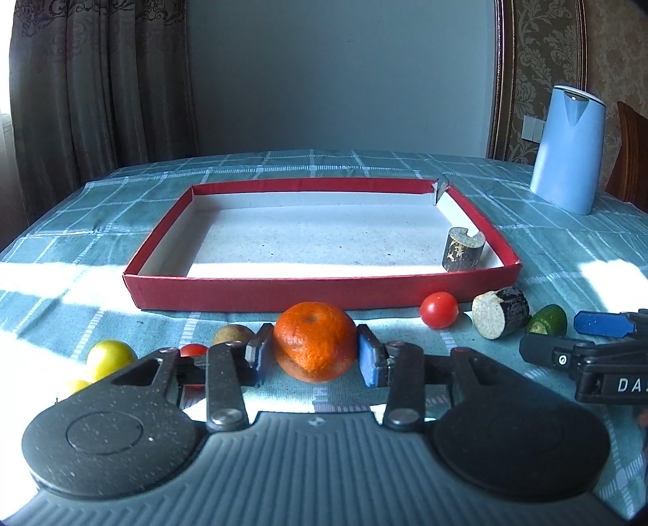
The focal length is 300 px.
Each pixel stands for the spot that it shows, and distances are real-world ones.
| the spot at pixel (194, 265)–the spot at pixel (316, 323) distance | 6.6 inches |
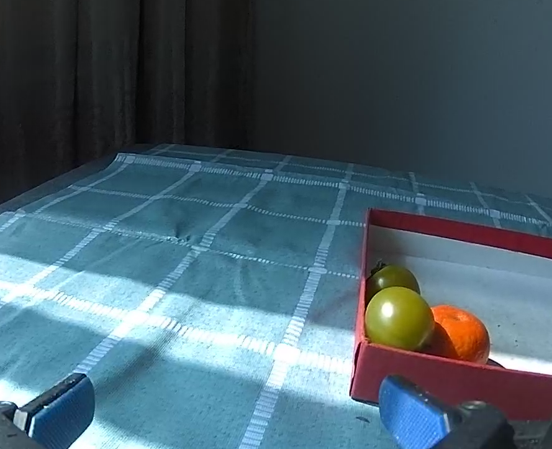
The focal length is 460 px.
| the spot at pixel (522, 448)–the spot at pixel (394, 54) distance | 46.8 inches |
